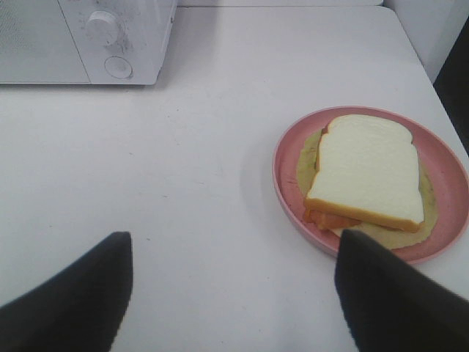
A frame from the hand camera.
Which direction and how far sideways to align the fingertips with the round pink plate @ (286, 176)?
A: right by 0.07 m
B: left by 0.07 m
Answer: A
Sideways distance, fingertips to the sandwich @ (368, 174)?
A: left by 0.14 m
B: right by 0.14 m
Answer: B
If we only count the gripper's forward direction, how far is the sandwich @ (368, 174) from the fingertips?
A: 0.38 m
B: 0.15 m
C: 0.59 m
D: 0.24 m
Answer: D
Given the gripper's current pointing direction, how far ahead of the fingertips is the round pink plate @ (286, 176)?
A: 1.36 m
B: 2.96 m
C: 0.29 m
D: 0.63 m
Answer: C
